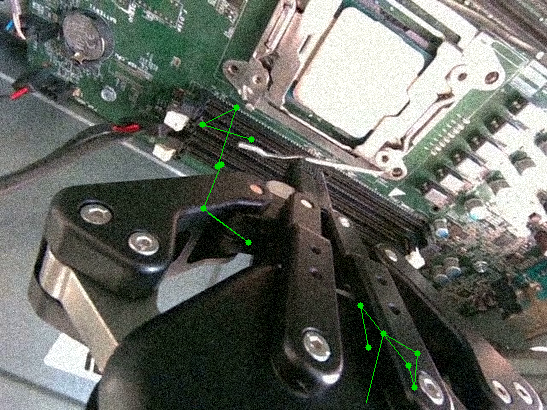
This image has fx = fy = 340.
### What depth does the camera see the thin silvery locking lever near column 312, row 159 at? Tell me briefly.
The depth is 17.1 cm.

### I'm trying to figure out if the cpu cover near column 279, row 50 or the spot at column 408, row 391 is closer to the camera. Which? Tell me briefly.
It looks like the spot at column 408, row 391 is nearer.

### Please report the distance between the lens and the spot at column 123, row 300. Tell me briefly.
About 7.0 cm.

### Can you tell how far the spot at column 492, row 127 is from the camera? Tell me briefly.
I'd say 14.6 cm.

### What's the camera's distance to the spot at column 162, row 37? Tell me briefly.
Approximately 15.2 cm.

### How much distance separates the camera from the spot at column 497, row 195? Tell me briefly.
Roughly 16.0 cm.

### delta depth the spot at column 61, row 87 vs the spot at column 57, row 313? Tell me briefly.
Something like 9.6 cm.

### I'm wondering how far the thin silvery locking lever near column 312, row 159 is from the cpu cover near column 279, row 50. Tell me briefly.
They're about 5.5 cm apart.

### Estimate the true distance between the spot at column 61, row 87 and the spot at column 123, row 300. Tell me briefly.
Just about 15.1 cm.

